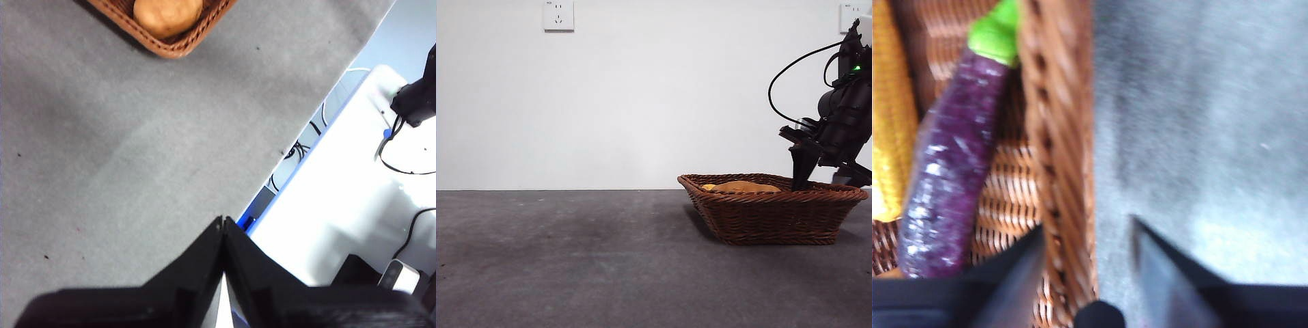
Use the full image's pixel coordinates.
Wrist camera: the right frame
the small dark purple eggplant near 950,164 lateral offset from jaws ... Left 6.1 cm
jaw tips to the small dark purple eggplant near 950,164 forward along the approach axis ... 1.4 cm
